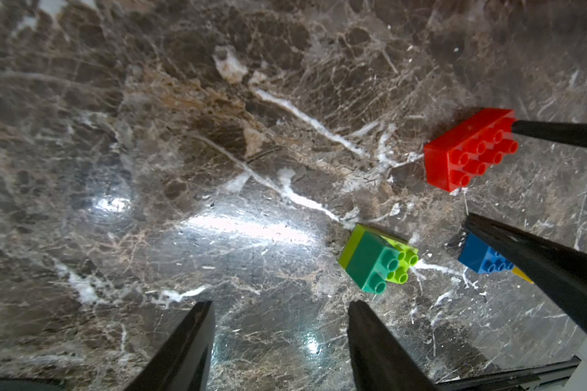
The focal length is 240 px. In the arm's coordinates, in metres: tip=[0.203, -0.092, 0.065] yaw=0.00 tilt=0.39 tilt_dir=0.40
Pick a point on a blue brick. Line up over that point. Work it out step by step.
Blue brick: pixel (481, 259)
Where the gripper would land: (246, 235)
Error right in the image ≈ 0.209 m
Error up in the image ≈ -0.057 m
Image right, in the arm's axes = (cos(yaw), sin(yaw)) = (cos(0.00), sin(0.00)) = (1.000, 0.000)
Image up, in the arm's axes = (-sin(yaw), cos(yaw)) = (0.000, 1.000)
Move = error right × image right + error up × image up = 0.209 × (1.000, 0.000) + (-0.057) × (0.000, 1.000) = (0.209, -0.057) m
New position = tip + move = (0.203, -0.092) + (0.209, -0.057) = (0.412, -0.149) m
Length of the move = √(0.209² + (-0.057)²) = 0.217 m
Lined up already (within 0.02 m)? 0.217 ≥ 0.02, so no
